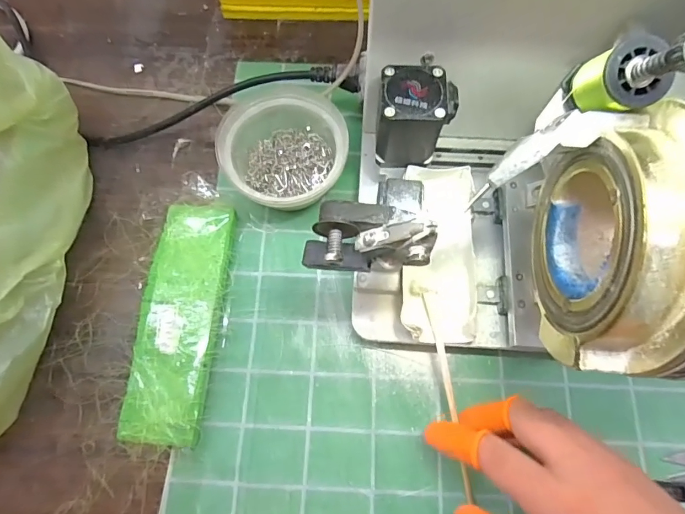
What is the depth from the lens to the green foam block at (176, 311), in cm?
32.4
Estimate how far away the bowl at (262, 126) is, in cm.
34.6
